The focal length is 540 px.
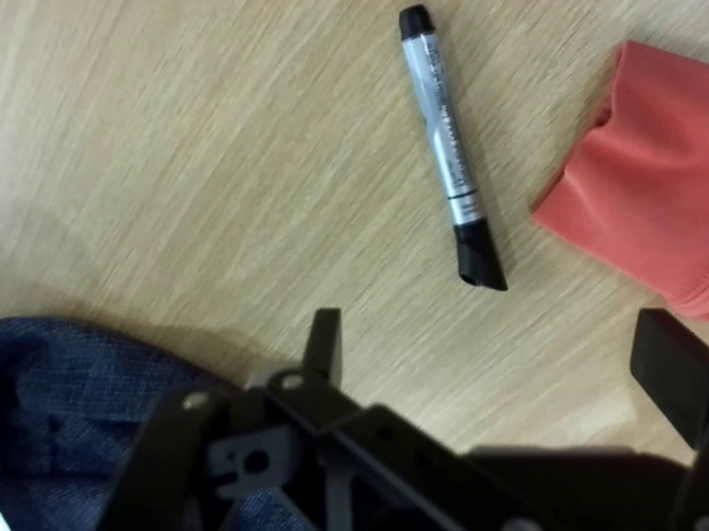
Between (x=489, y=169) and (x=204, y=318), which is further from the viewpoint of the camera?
(x=204, y=318)

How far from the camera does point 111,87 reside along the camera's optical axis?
11.58 inches

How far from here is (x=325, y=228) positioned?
0.940 feet

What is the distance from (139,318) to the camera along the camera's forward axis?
342mm

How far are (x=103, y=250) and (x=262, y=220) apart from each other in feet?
0.355

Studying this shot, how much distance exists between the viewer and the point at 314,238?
0.290 meters

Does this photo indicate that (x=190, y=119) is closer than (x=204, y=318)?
Yes

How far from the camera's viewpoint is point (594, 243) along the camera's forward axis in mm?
239

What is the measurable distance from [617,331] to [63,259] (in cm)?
32.0

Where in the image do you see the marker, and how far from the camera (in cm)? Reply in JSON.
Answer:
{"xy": [443, 121], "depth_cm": 24.1}

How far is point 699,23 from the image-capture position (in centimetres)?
21.2

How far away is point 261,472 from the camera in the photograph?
117 millimetres

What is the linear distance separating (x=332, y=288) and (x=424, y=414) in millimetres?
89

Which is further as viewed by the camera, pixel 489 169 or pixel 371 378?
pixel 371 378

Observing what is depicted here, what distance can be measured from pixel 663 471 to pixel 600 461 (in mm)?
10

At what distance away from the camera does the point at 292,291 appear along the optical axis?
0.304 metres

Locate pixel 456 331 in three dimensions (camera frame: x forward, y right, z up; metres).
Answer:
(0.284, 0.054, -0.035)

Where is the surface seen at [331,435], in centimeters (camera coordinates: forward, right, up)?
(9.3, -0.4, -2.9)
